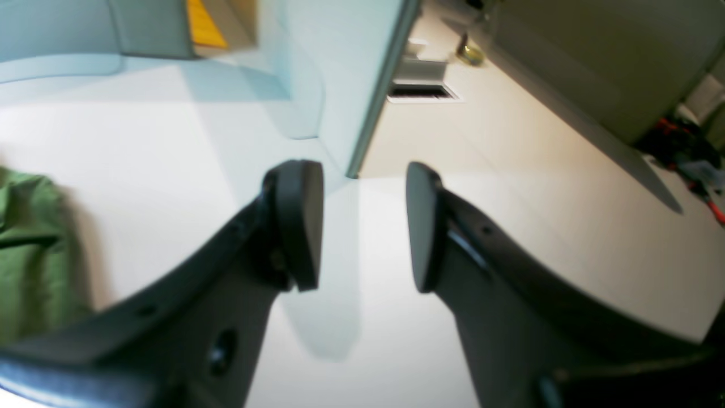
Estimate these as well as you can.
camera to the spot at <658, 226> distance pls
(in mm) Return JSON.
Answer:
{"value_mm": 696}
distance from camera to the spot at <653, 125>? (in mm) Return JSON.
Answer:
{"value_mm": 899}
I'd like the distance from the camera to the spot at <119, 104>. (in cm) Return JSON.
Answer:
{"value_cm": 43.5}
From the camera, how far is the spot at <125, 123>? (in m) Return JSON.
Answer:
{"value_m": 0.416}
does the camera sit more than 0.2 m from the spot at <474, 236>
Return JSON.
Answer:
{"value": false}
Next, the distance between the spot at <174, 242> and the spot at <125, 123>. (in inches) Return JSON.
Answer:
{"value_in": 8.2}
